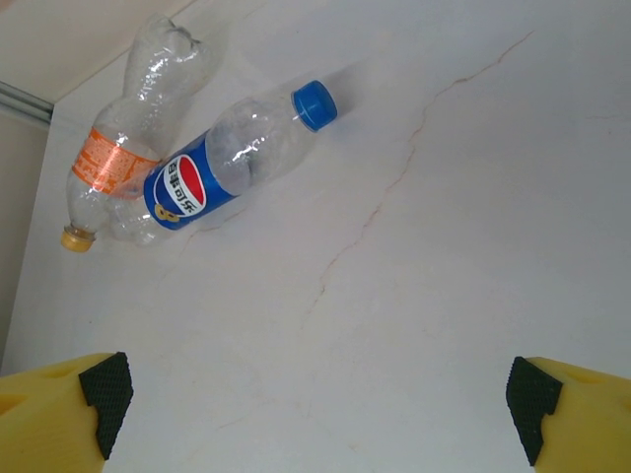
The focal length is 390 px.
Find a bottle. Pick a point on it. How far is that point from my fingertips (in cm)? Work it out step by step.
Where the fingertips would meet: pixel (319, 375), depth ≈ 9.4 cm
Bottle: pixel (263, 135), depth ≈ 28.2 cm
Ahead = object depth - fingertip depth = 28.2 - 9.4 = 18.8 cm
Right of the fingertips ≈ -3.8 cm
Down from the fingertips ≈ -10.7 cm
Distance = √(ahead² + right² + down²) = √(18.8² + (-3.8)² + (-10.7)²) = 22.0 cm
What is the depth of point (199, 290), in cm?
33.8
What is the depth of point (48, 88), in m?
0.659
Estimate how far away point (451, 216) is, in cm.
22.6
